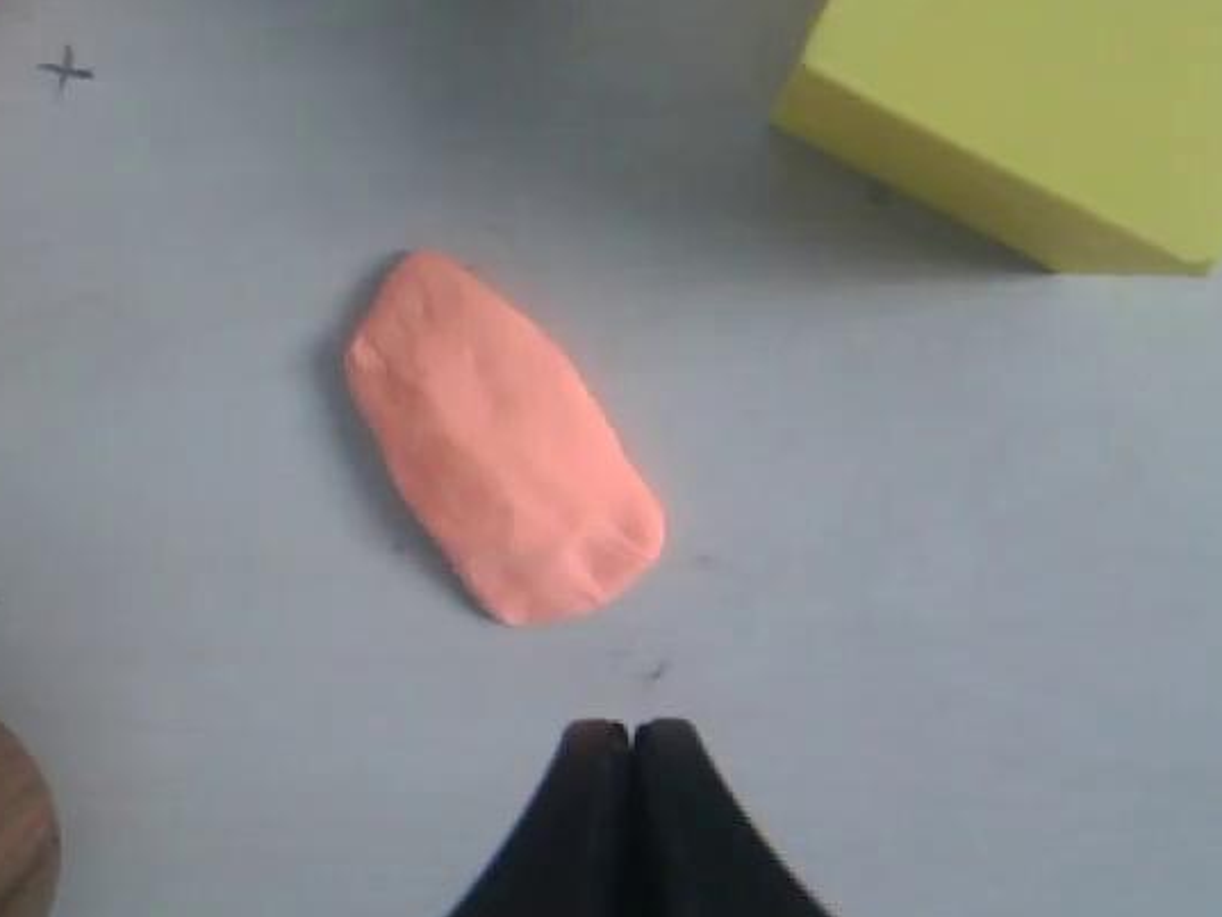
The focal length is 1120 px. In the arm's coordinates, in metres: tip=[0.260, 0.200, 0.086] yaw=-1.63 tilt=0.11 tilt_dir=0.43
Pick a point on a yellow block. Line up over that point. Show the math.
Yellow block: pixel (1107, 128)
Where the gripper would land: (647, 538)
Gap right in the image ≈ 0.059 m
Gap up in the image ≈ 0.073 m
Image right, in the arm's axes = (cos(yaw), sin(yaw)) = (cos(-1.63), sin(-1.63)) = (-0.059, -0.998)
Image up, in the arm's axes = (-sin(yaw), cos(yaw)) = (0.998, -0.059)
Move = gap right × image right + gap up × image up = 0.059 × (-0.059, -0.998) + 0.073 × (0.998, -0.059) = (0.069, -0.063) m
Goal = tip + move = (0.260, 0.200) + (0.069, -0.063) = (0.329, 0.137) m
Length of the move = √(0.069² + (-0.063)²) = 0.093 m
Lined up already (within 0.02 m)? 0.093 ≥ 0.02, so no
